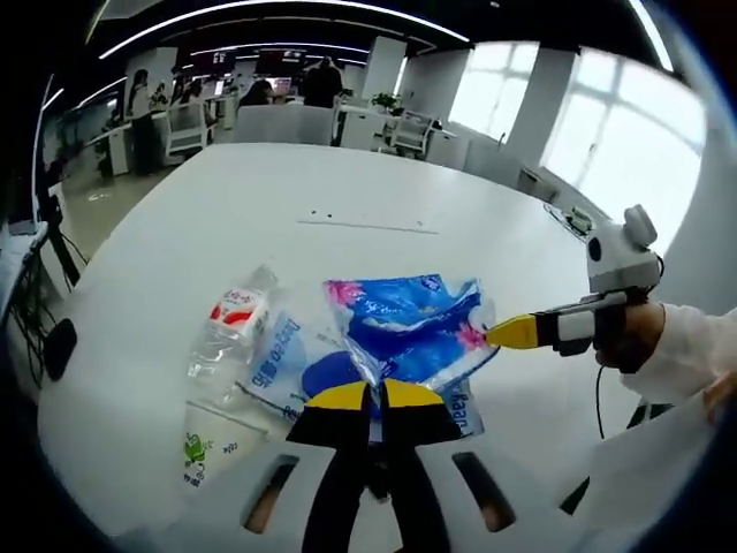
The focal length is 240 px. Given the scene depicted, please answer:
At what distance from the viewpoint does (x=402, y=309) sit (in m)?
0.185

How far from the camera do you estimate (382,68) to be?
13.435 feet

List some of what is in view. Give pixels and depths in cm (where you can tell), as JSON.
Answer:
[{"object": "white table", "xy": [380, 190], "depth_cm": 61.9}, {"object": "paper cup", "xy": [207, 447], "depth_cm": 10.6}, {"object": "blue tissue pack", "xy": [409, 325], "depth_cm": 17.4}, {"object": "clear plastic bottle", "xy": [232, 328]}]

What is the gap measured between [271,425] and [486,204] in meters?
0.869

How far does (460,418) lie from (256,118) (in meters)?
1.168

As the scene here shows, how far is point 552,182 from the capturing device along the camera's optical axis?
197.7cm

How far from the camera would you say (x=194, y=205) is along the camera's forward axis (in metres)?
0.400

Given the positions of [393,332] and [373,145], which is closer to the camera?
[393,332]

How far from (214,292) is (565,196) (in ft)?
9.147

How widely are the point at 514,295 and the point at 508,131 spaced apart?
3177mm

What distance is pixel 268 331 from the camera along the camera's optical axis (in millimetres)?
218

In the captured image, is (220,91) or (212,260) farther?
(220,91)

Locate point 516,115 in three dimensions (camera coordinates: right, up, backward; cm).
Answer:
(182.7, 204.8, -226.6)

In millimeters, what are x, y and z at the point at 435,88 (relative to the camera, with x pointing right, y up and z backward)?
(1281, 3945, -3953)

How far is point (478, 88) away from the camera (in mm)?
2872

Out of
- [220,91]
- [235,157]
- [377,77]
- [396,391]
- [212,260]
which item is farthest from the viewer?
[377,77]

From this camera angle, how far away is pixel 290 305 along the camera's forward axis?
290mm

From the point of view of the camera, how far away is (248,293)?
0.724ft
